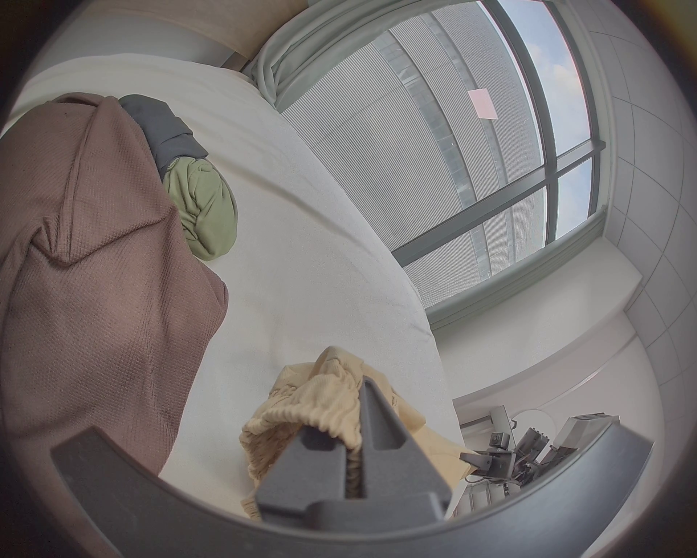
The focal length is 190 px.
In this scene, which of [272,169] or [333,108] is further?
[333,108]

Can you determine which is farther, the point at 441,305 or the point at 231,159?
the point at 441,305

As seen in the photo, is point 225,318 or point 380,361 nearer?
point 225,318

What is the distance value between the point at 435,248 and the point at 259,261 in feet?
4.585

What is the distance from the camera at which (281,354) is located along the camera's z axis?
0.694ft

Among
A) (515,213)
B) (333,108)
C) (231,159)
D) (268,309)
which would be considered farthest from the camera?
(515,213)

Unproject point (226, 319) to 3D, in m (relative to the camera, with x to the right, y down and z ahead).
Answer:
(-0.127, 0.042, 0.173)

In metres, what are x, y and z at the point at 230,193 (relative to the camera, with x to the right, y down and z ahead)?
(-0.155, -0.113, 0.211)

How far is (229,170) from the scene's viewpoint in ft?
0.865

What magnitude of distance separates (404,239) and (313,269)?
1.244 m

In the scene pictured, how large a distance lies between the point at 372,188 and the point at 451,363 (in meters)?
1.802

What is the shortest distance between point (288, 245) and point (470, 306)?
1.948m

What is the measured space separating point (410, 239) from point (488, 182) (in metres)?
0.768

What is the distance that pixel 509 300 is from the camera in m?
1.638

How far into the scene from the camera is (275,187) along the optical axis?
14.49 inches

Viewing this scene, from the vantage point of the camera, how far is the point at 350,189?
1.169m

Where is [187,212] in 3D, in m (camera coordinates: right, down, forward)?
(-0.169, -0.070, 0.154)

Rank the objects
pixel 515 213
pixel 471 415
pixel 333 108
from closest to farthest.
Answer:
pixel 333 108 < pixel 515 213 < pixel 471 415

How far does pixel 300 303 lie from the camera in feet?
0.930

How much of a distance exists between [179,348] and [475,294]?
2.023 metres

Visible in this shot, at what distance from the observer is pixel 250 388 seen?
0.520ft

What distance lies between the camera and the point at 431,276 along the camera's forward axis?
5.281 ft

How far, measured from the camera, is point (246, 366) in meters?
0.168
